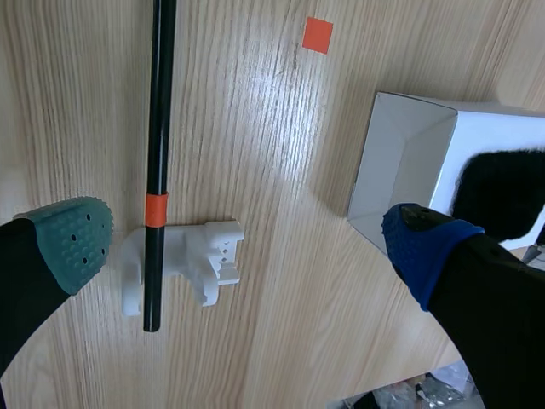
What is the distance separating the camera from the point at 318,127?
25.2 centimetres

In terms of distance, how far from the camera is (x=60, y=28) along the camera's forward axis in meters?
0.17

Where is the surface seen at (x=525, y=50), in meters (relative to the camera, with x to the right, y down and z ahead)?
(0.219, -0.134, 0.291)

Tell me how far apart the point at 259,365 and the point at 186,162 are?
24.3 centimetres

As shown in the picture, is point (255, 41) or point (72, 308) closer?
point (255, 41)

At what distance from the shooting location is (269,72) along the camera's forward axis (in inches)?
8.68

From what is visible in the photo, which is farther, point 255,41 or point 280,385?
point 280,385

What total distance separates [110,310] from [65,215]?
0.20 m

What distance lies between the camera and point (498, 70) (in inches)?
11.40

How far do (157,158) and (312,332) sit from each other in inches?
10.27

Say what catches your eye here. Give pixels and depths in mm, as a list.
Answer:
- black charging rod (158, 127): 185 mm

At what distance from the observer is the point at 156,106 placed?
18.2 centimetres

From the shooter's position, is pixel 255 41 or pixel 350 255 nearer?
pixel 255 41

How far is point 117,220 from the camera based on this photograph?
0.23m

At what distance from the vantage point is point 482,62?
0.28 m

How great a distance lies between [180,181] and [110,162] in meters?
0.05

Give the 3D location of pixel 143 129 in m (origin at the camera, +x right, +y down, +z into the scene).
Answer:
(-0.084, -0.046, 0.207)

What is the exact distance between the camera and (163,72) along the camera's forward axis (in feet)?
0.59
